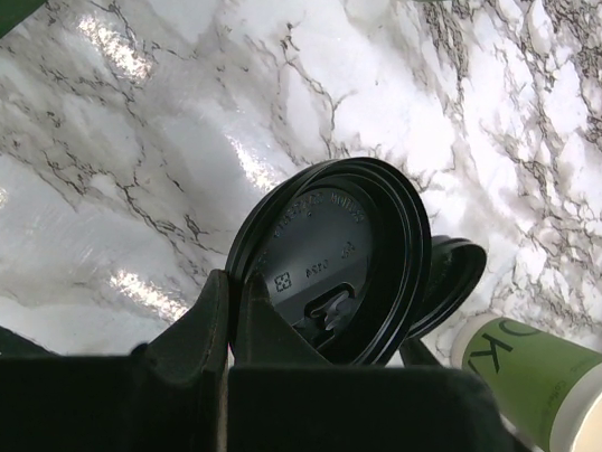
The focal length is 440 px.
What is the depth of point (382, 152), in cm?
28.7
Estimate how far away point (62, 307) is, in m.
0.233
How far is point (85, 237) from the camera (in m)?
0.229
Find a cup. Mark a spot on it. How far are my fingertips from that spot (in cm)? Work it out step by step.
Where the fingertips would meet: pixel (240, 282), depth ≈ 14.9 cm
Cup: pixel (551, 384), depth ≈ 28.4 cm
Forward = object depth - fingertip depth = 28.4 - 14.9 = 13.5 cm
Right of the fingertips ≈ 19.8 cm
Down from the fingertips ≈ 8.5 cm
Distance = √(forward² + right² + down²) = √(13.5² + 19.8² + 8.5²) = 25.4 cm
